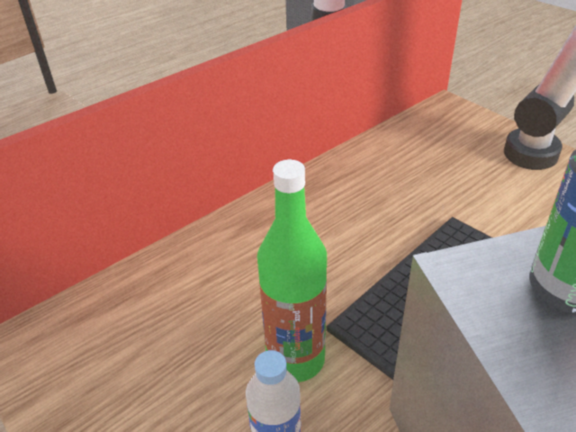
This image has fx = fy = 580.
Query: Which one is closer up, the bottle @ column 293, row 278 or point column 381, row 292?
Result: bottle @ column 293, row 278
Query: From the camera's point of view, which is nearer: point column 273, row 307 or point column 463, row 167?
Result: point column 273, row 307
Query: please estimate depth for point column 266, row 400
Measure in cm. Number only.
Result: 56.4
